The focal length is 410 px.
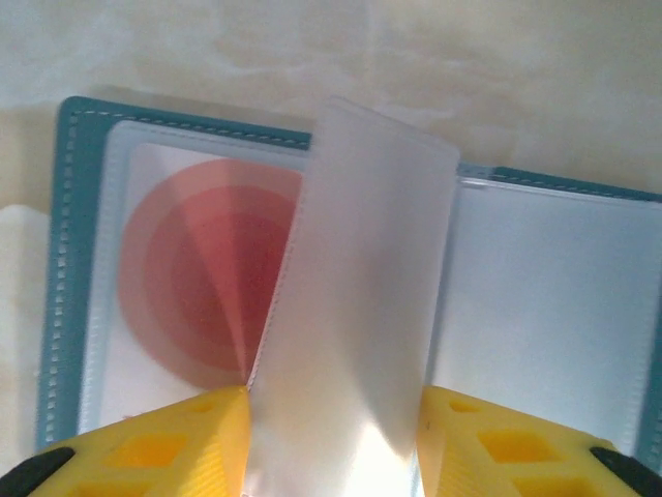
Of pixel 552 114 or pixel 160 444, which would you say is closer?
pixel 160 444

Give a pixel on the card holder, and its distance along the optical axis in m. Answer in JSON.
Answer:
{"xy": [61, 270], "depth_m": 0.098}

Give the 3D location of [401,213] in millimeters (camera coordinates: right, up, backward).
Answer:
(16, 9, -91)

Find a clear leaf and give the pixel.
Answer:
(361, 281)

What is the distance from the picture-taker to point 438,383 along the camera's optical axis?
0.347 ft

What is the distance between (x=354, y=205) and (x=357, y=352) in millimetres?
33

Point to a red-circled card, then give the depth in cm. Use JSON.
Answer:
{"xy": [192, 274], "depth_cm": 9.6}

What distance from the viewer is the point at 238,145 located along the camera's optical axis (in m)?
0.10

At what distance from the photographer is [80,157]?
9.4 cm

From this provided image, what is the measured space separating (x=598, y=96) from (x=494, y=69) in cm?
2.8

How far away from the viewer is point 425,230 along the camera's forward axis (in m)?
0.09

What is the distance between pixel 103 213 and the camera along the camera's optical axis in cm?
9.9

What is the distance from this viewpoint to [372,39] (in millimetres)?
99

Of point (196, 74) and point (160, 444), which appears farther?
point (196, 74)

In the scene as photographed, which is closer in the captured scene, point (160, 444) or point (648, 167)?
point (160, 444)

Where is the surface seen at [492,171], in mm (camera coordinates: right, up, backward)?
(41, 21, -102)

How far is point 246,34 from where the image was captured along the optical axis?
98 millimetres

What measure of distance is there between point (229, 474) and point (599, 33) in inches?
5.22

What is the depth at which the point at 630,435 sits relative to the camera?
103 millimetres

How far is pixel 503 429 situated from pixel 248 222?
0.07 meters
